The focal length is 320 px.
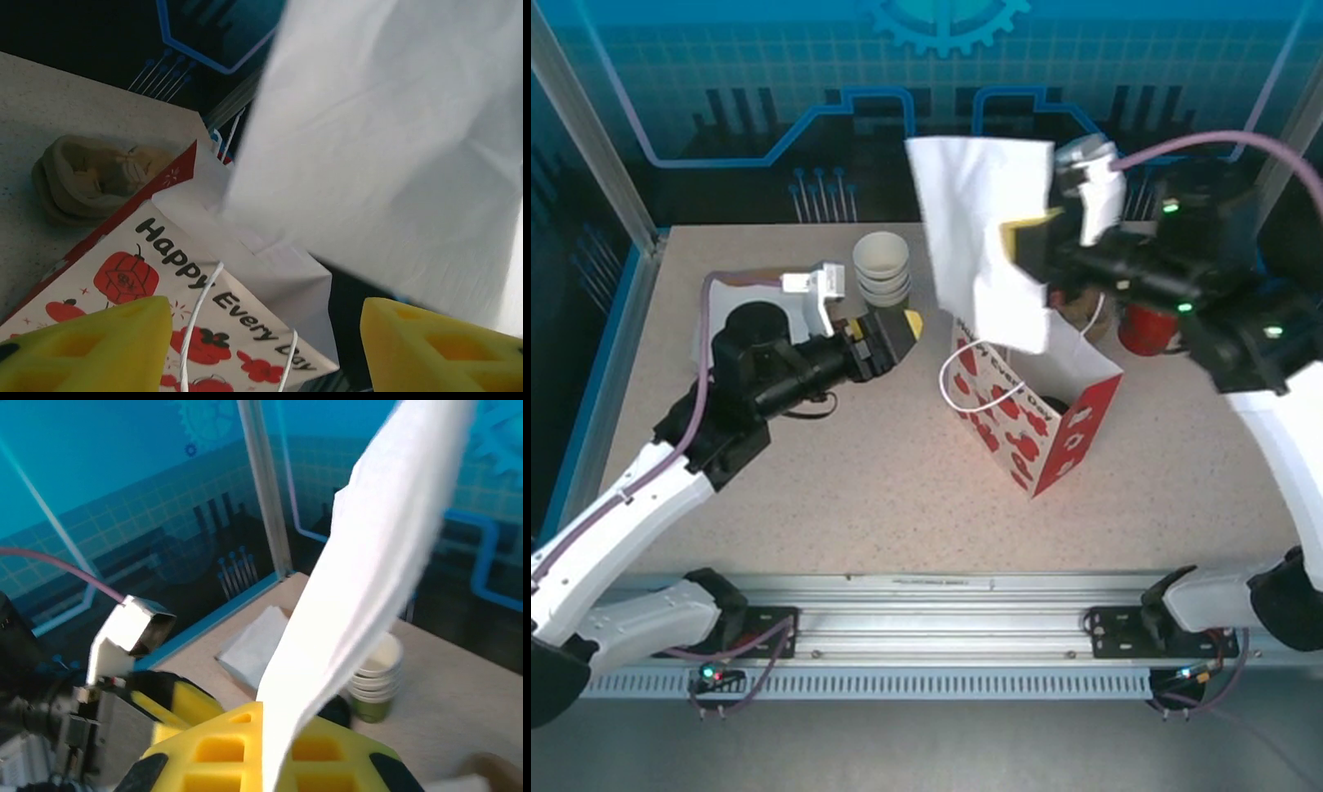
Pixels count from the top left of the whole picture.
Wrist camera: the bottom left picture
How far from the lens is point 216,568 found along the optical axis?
0.906 m

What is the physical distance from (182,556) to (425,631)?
0.615m

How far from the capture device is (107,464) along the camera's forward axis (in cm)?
64.3

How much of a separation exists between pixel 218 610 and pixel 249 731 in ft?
2.934

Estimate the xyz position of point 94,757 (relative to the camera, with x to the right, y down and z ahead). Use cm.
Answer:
(-11.4, 10.7, 21.4)

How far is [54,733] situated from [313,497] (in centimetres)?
71.4

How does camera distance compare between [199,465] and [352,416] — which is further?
[199,465]

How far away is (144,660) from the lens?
84.9 cm

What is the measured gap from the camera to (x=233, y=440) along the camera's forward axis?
0.789 metres

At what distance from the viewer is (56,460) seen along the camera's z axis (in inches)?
23.26

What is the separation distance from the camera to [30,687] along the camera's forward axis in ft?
0.835

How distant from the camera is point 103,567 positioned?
714mm

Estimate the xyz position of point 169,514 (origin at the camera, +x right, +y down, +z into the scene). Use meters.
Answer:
(-0.223, -0.202, 0.763)

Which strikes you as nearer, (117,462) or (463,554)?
(463,554)

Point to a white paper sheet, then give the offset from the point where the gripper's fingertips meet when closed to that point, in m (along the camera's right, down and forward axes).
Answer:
[368, 563], offset (0.017, -0.041, -0.038)

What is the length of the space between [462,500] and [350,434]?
0.246 meters

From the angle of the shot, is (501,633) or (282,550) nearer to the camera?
(501,633)

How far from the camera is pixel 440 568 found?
616 mm
